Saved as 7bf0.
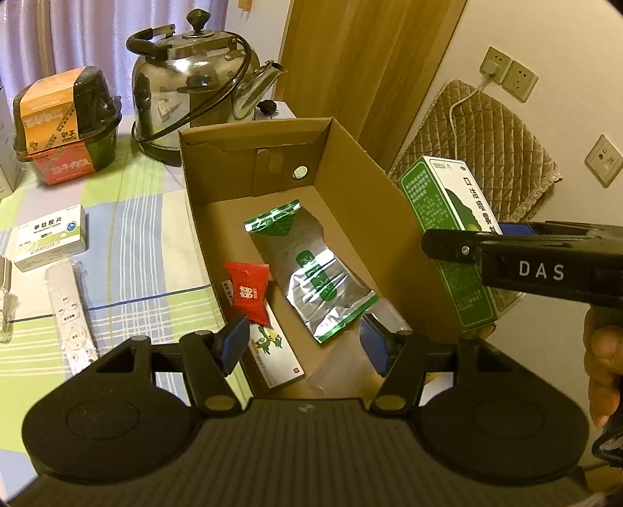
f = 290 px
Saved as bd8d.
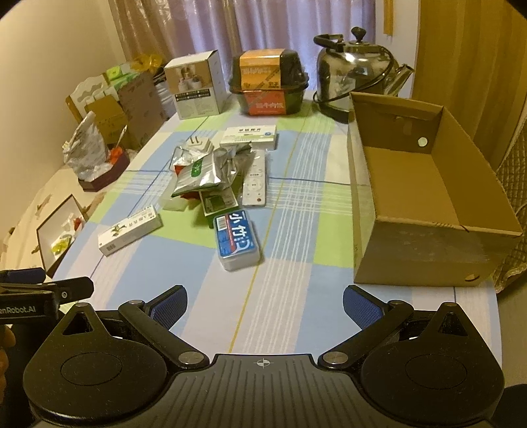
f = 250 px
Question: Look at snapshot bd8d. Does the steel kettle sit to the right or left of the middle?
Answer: right

